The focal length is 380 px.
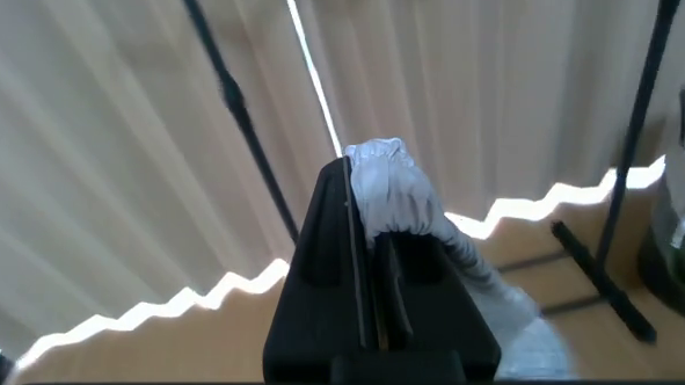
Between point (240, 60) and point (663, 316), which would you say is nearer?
point (240, 60)

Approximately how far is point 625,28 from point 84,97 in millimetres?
1229

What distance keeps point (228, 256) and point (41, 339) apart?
2.598 feet

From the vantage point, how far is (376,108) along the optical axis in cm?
92.3

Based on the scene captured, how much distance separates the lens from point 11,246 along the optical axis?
101.2 centimetres

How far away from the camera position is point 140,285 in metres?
1.20

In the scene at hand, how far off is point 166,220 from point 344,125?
56.6 centimetres

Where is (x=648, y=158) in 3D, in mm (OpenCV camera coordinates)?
(922, -104, 1166)

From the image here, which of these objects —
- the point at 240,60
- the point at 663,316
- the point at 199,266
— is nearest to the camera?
the point at 240,60

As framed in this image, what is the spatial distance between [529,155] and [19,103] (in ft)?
4.16

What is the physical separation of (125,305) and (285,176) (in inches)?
29.85

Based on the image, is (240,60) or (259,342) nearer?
(240,60)

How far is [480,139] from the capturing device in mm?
1033

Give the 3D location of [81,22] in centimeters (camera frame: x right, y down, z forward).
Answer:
(-49.5, -32.2, 68.8)

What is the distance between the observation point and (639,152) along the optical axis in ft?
3.76

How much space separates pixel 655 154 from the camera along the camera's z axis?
1.16 meters

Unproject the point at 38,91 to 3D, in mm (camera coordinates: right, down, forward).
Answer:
(-635, -212, 756)

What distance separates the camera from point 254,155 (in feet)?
2.10

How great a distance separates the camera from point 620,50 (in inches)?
36.38

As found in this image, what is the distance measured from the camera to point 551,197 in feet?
4.03

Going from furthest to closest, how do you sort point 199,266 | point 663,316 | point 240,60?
point 199,266 > point 663,316 > point 240,60

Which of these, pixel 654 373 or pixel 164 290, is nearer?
pixel 654 373

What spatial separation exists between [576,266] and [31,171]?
1.45 meters
